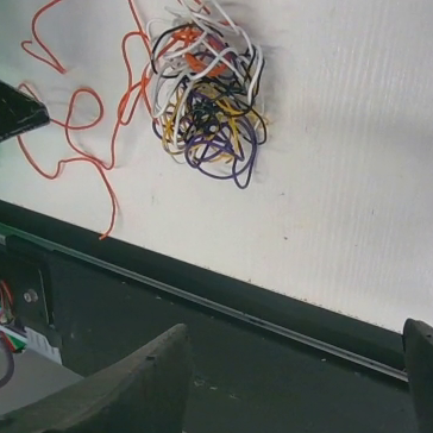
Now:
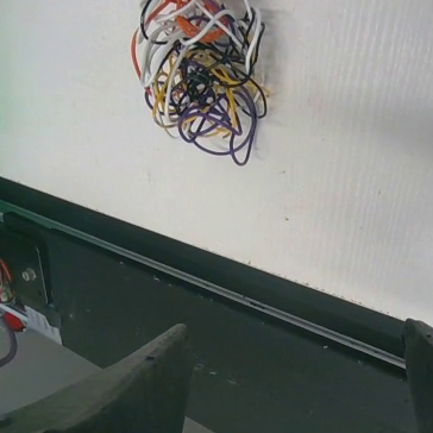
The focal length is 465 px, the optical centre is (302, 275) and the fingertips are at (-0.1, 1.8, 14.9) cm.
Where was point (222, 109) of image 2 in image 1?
[225, 137]
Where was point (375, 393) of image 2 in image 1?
[372, 403]
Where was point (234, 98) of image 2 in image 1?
[236, 126]
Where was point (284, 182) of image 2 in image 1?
[283, 203]
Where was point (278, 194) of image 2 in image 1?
[278, 215]
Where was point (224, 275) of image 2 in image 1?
[225, 293]
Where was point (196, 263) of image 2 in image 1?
[198, 282]
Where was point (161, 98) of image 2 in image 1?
[169, 127]
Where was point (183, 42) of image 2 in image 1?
[190, 76]
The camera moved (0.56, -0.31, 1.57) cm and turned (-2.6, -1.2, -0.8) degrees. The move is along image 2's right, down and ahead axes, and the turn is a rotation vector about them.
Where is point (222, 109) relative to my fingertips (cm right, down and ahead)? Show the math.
In image 1: (225, 137)
Lens distortion: small
With the camera's turn undone = (225, 137) rotated by (2.6, 1.2, 0.8) degrees = (236, 113)
Disparity in x = 236 - 222 = 14 px
Pixels from centre = 236 - 302 = -66 px
Depth = (focal length * move right - pixels from centre * move ahead) / disparity = (465 * 0.56 - (-66) * 1.57) / 14 = (260.4 - (-103.62)) / 14 = 364.02 / 14 = 26.0 cm
Right of the camera = (x - centre x) * depth / focal length = (222 - 302) * 26.0 / 465 = -4.5 cm
Down from the camera = (y - centre y) * depth / focal length = (109 - 275) * 26.0 / 465 = -9.3 cm
Offset = (right, down, depth) - fingertips = (-4.5, -9.3, 26.0) - (-0.1, 1.8, 14.9) = (-4.4, -11.1, 11.1) cm
Between the fingers? no
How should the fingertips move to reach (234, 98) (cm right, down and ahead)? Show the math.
In image 1: (236, 126)
Lens distortion: small
With the camera's turn undone = (236, 126) rotated by (2.6, 1.2, 0.8) degrees = (247, 102)
Disparity in x = 247 - 234 = 13 px
Pixels from centre = 247 - 302 = -55 px
Depth = (focal length * move right - pixels from centre * move ahead) / disparity = (465 * 0.56 - (-55) * 1.57) / 13 = (260.4 - (-86.35)) / 13 = 346.75 / 13 = 26.7 cm
Right of the camera = (x - centre x) * depth / focal length = (234 - 302) * 26.7 / 465 = -3.9 cm
Down from the camera = (y - centre y) * depth / focal length = (98 - 275) * 26.7 / 465 = -10.2 cm
Offset = (right, down, depth) - fingertips = (-3.9, -10.2, 26.7) - (-0.1, 1.8, 14.9) = (-3.8, -12.0, 11.8) cm
Between the fingers? no
